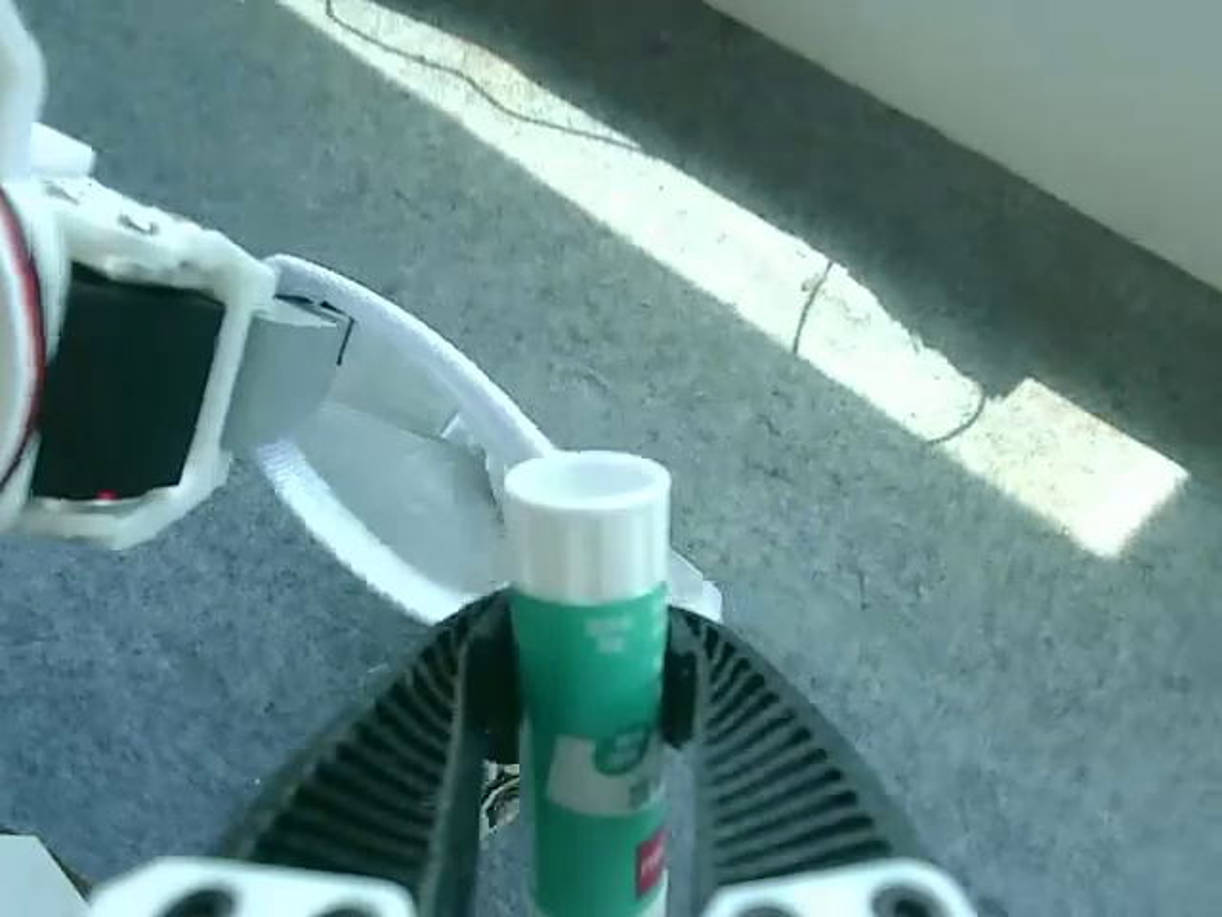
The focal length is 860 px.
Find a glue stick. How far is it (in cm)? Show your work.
Pixel: (589, 575)
Endpoints: (522, 683), (661, 683)
Size in pixels = 661 − 522 = 139 px
Real size ≈ 1.9 cm
Depth = focal length × real size / size in pixels = 860 × 1.9 / 139 = 11.8 cm
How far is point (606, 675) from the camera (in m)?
0.114
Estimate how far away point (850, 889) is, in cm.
7.5
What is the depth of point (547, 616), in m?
0.113
